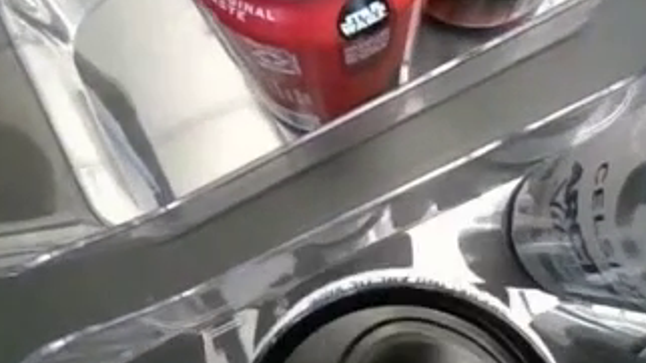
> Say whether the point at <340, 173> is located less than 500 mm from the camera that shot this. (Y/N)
Y.
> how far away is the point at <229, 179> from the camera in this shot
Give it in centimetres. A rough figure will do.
26 cm.
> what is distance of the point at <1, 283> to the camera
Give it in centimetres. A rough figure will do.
27 cm.
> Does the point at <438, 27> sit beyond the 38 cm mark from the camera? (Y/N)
N.
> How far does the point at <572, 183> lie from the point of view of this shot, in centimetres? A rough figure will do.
17 cm.
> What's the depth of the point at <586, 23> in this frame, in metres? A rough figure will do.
0.27 m.
